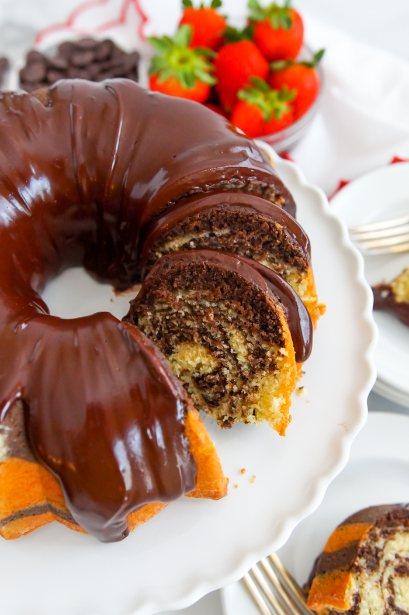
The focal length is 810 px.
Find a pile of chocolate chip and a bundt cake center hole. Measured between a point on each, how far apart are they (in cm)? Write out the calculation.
Pile of chocolate chip: pixel (79, 64), depth ≈ 58.4 cm
Bundt cake center hole: pixel (84, 295), depth ≈ 47.8 cm
Gap in the image plane ≈ 16.9 cm
Depth gap = 58.4 − 47.8 = 10.6 cm
Total distance = √(gap in the image plane² + depth gap²) = √(16.9² + 10.6²) = 19.9 cm
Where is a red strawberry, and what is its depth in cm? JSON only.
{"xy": [236, 68], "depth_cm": 55.0}
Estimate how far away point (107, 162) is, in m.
0.442
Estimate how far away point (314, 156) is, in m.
0.583
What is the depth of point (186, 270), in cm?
42.2
